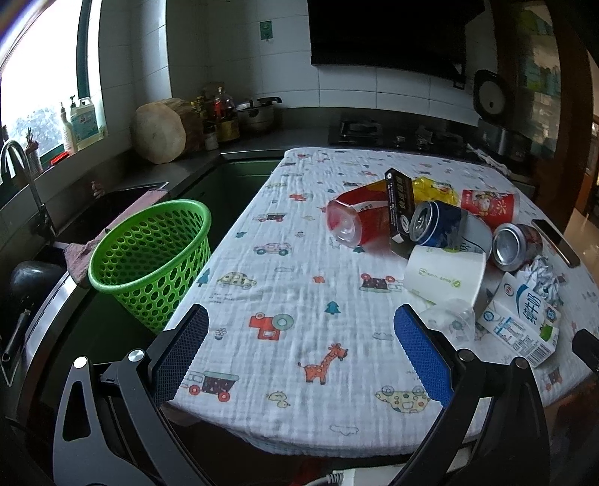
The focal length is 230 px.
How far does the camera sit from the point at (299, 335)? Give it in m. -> approx. 0.216 m
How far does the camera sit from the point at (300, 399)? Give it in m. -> approx. 0.163 m
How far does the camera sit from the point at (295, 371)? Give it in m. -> approx. 0.186 m
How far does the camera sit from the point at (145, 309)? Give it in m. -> approx. 0.304 m
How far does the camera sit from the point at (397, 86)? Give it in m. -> approx. 1.016 m
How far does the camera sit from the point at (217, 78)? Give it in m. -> approx. 1.089 m
